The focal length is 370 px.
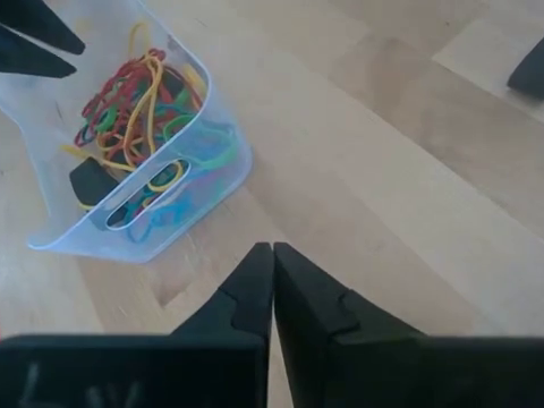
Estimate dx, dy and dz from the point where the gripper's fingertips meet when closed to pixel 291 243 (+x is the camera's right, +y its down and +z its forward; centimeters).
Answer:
(1.2, 0.6, 11.6)

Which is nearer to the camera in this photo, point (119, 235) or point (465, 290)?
point (465, 290)

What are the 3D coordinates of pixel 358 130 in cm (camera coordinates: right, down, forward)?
(5.4, -4.6, 23.8)

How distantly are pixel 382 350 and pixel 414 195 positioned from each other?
6.95 inches

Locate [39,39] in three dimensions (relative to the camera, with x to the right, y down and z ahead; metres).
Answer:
(-0.159, -0.113, 0.235)

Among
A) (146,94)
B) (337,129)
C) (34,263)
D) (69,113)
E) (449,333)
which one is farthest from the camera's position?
(69,113)

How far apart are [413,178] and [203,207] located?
0.433 feet

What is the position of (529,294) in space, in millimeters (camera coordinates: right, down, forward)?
(117, 41, 179)

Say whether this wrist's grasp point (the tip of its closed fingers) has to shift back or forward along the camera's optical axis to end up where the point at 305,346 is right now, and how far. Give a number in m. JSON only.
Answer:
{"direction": "back", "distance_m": 0.034}

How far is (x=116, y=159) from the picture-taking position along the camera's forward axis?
0.267m

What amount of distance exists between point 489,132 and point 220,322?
0.206m

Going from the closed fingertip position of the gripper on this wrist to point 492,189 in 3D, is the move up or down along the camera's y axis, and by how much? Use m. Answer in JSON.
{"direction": "up", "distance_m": 0.025}

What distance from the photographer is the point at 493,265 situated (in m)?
0.187

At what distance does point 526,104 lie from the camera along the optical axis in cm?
21.0

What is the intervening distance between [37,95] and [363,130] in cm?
35.7

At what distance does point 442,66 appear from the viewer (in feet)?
0.772

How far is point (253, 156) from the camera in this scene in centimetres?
25.8

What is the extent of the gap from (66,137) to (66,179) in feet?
0.243

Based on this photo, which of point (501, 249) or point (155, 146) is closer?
point (501, 249)

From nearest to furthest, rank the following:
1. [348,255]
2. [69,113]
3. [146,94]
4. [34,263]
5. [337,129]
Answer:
[348,255] < [337,129] < [146,94] < [34,263] < [69,113]

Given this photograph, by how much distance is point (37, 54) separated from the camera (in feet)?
0.719

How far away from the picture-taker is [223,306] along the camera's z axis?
0.217 feet

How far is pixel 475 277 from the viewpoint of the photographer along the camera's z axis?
188mm

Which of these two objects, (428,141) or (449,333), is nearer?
(449,333)

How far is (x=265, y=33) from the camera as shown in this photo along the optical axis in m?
0.299

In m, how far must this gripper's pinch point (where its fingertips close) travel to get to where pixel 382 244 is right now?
0.115

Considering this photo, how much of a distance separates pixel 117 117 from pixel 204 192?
10.9 cm
